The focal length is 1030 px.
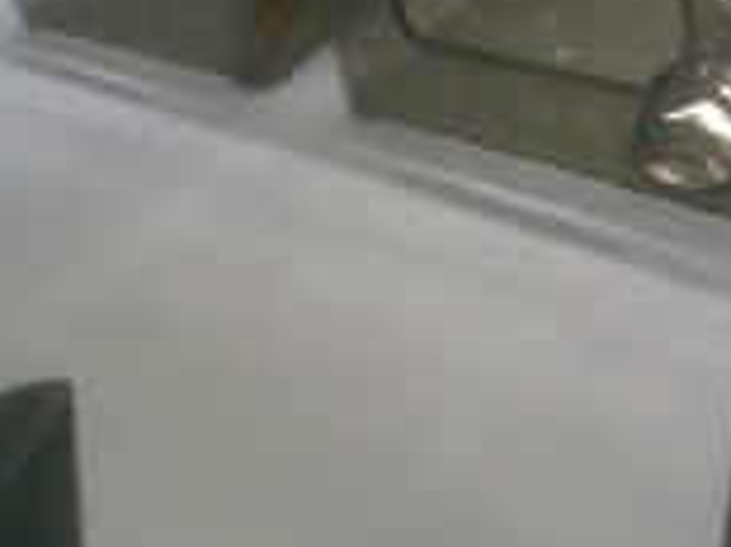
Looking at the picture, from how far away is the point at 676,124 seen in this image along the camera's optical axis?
25.0cm

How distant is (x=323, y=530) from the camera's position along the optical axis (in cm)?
20.9

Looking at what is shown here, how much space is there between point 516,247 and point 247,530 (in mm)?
103

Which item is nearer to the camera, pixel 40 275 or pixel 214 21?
pixel 40 275

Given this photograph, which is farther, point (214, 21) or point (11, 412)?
point (214, 21)

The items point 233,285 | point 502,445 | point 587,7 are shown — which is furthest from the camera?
point 233,285

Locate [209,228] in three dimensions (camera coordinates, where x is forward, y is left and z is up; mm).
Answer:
(297, 45, 13)

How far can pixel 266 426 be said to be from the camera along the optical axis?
9.22 inches

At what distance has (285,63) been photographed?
13.90 inches

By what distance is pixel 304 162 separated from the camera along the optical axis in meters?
0.314

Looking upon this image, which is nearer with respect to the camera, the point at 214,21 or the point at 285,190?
the point at 285,190

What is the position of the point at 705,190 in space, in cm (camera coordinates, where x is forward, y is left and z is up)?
(25.6, -8.2, 1.9)

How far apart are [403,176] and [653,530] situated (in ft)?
0.444

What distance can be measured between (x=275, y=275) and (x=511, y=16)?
0.089 m

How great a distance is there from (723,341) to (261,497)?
10.7 cm

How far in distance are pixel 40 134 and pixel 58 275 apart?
0.276 feet

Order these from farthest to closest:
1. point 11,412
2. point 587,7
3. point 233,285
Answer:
point 233,285, point 587,7, point 11,412

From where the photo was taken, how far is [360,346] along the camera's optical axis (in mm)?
249

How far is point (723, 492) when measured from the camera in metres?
0.200

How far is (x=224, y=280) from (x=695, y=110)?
0.409 ft

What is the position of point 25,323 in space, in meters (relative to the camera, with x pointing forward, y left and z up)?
(0.280, 0.094, -0.014)

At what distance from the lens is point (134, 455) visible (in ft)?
0.769

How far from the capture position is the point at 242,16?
33.5cm
